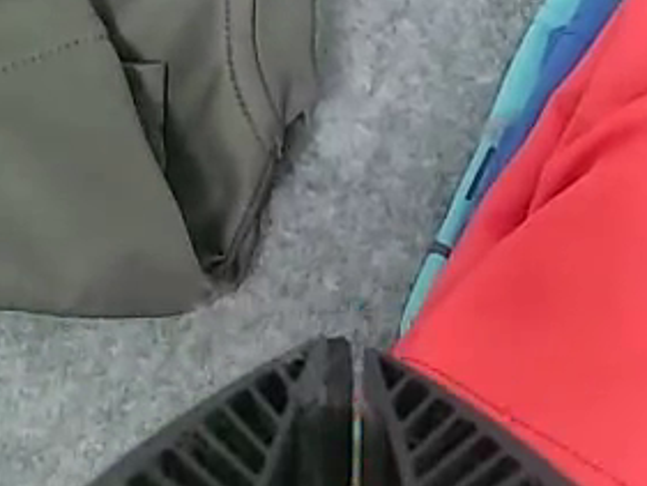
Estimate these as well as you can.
Operator: How far off is the blue shirt located at (x=514, y=120) from whoever took this picture, in cm? No need to be exact.
Robot: around 31cm
Operator: What's the depth to pixel (x=256, y=63), in cm? No need to be exact.
Robot: around 32cm
Operator: how far away is pixel (x=47, y=415) from the camera in this shot
Use cm. No need to be exact.
Robot: around 30cm
Operator: Along the viewing direction, how far away is pixel (x=134, y=422), in cm? No need to be exact.
Robot: around 31cm
Operator: At what distance from the camera does pixel (x=81, y=180) appear, in cm? No need to be exact.
Robot: around 31cm
Operator: Give me the range from the camera to pixel (x=100, y=134). Use cm. No need to be exact.
Robot: around 31cm
Operator: What is the distance between the camera and pixel (x=180, y=247), in cm? No need to be exact.
Robot: around 31cm
